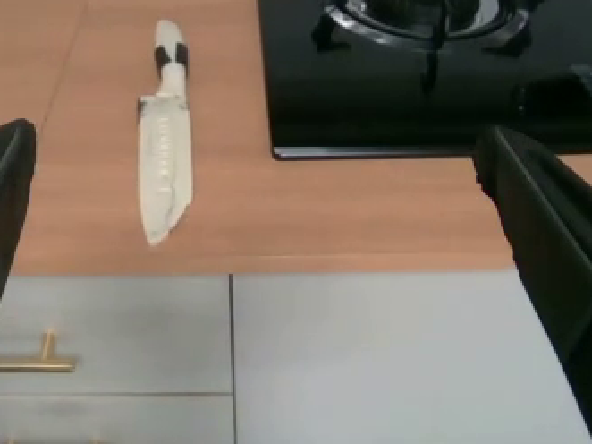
Q: With the gripper opened to 20 mm, will the knife near (165, 154) fit between the fingers? (yes/no)
A: no
